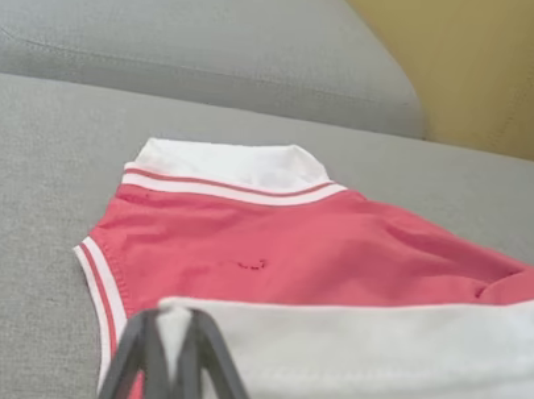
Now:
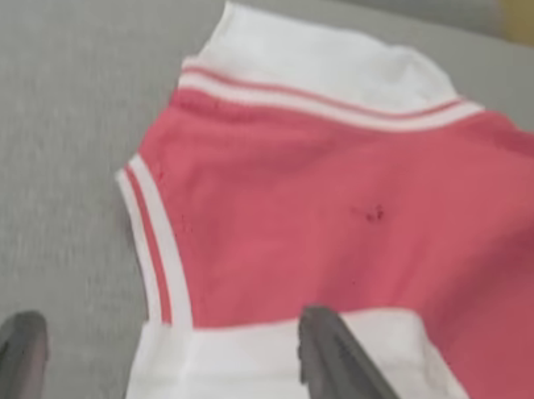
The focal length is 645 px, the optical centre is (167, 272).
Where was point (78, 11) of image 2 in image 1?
[51, 145]
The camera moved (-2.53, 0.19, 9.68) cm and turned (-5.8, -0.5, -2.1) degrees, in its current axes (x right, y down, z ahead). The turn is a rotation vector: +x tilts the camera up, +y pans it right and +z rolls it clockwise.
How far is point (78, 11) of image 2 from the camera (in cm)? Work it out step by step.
Same point in image 1: (51, 145)
Lens distortion: small
Corrected for the turn = (51, 145) rotated by (5.8, 0.5, 2.1) degrees = (60, 72)
Disparity in y = 72 - 11 = 61 px
Pixels from centre = 72 - 272 = -200 px
Depth = (focal length * move down - pixels from centre * move ahead) / disparity = (645 * 0.19 - (-200) * 9.68) / 61 = (122.55 - (-1936)) / 61 = 2058.55 / 61 = 33.7 cm
